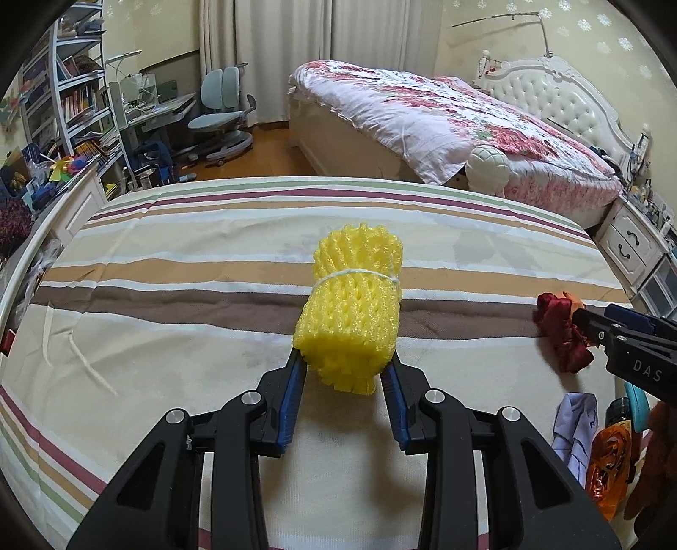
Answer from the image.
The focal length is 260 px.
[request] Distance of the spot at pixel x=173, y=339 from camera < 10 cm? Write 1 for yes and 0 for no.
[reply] 0
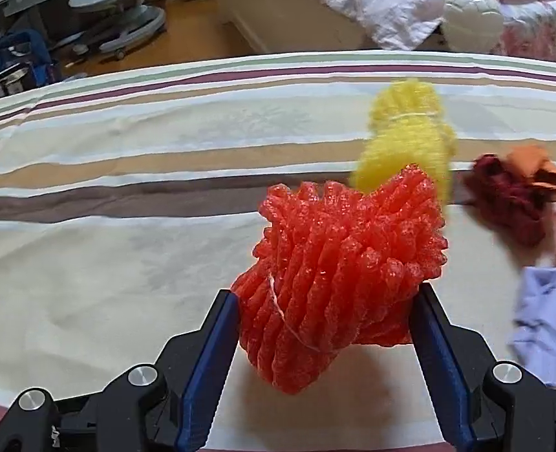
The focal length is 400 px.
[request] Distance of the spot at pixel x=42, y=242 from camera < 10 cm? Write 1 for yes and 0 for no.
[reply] 0
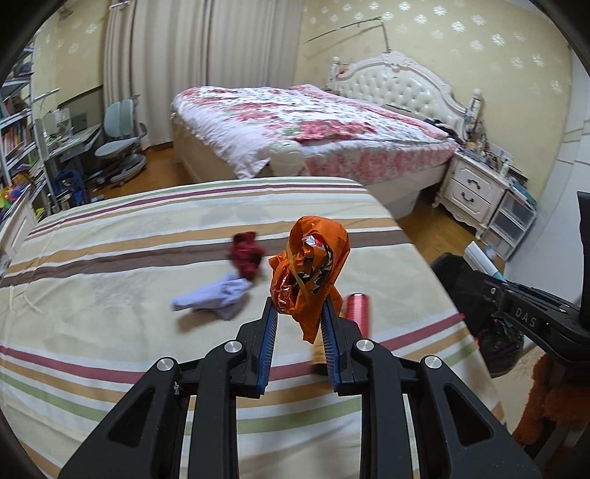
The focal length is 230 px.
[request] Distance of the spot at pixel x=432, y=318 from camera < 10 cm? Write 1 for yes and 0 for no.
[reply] 0
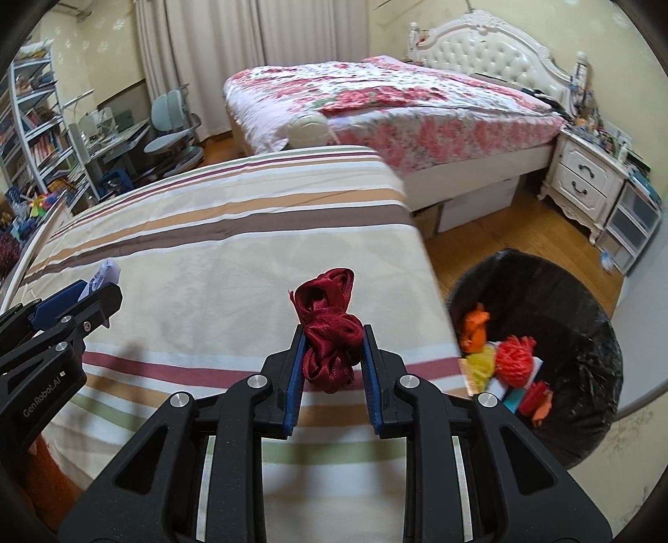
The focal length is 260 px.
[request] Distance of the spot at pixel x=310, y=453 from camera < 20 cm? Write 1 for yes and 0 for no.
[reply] 1
